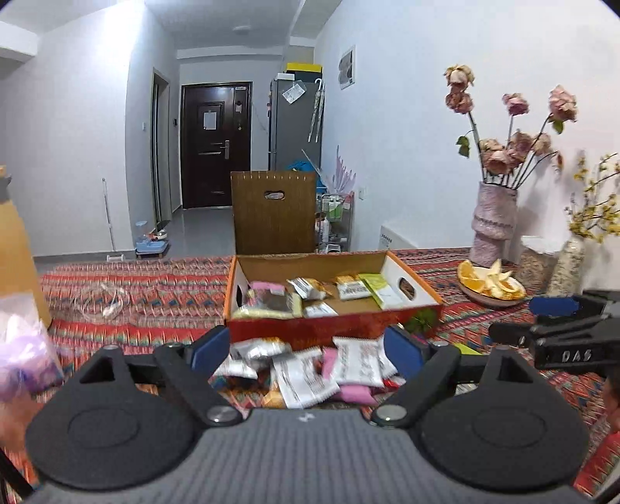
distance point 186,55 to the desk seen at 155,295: 14.9 feet.
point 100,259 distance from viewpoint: 7.7 feet.
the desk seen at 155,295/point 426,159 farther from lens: Point 426,159.
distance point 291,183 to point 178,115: 12.5 feet.
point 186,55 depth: 11.0 feet.
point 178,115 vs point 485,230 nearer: Point 485,230.
